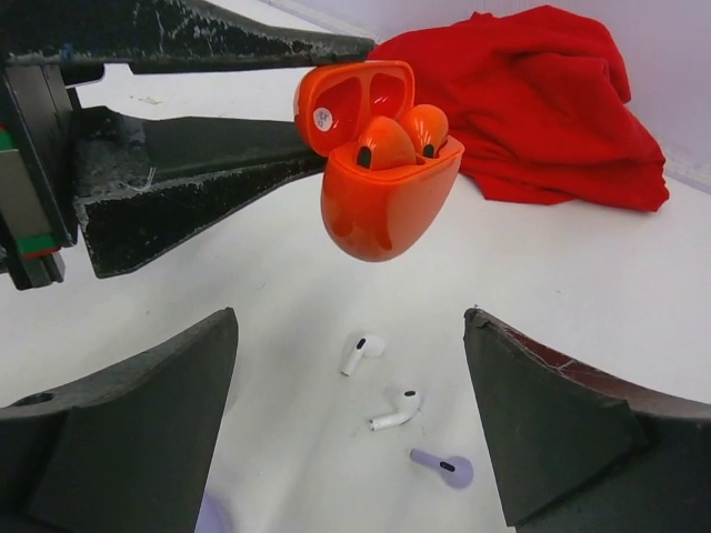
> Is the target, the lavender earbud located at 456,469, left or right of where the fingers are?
right
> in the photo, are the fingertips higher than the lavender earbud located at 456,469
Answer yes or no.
yes
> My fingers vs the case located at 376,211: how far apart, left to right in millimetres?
7 mm right
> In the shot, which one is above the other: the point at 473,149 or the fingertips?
the point at 473,149
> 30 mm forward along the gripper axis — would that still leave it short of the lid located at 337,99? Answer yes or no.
no
